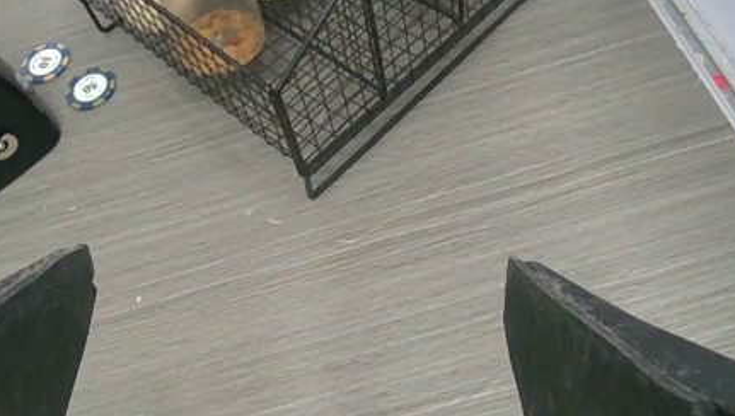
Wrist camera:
estimated 3D distance, the surface at (x=219, y=213) to the surface at (x=159, y=21) (metres):
0.135
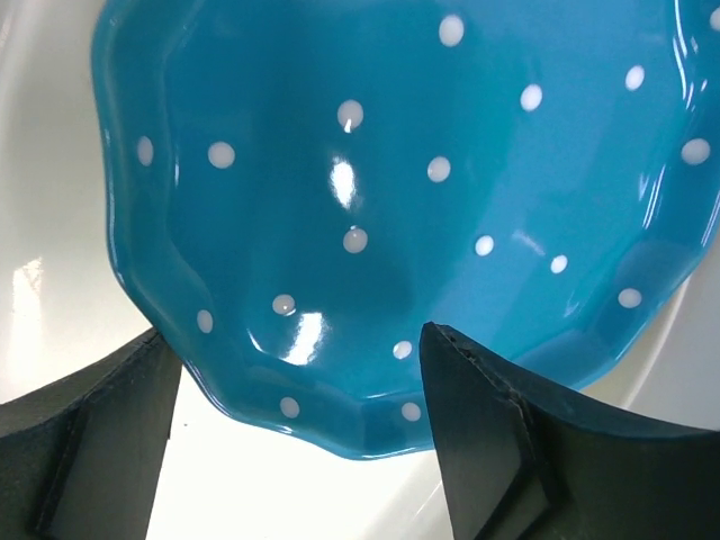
estimated 3D distance, the surface at (x=27, y=451) to the surface at (x=675, y=194) (metres):
0.189
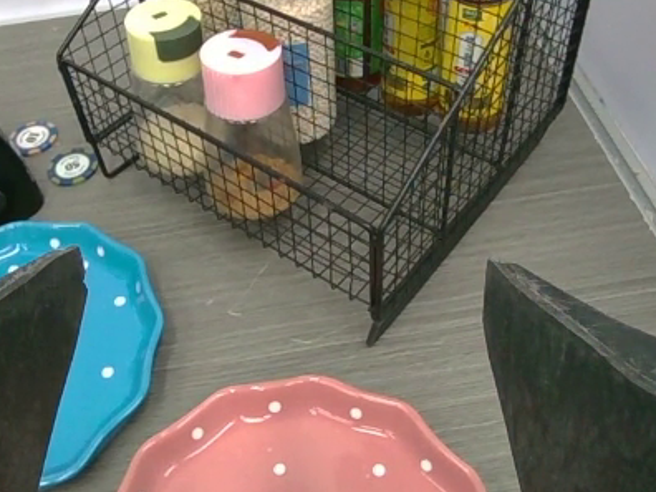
estimated 3D distance, the surface at (x=608, y=463) to the surface at (x=491, y=20) (metres):
0.371
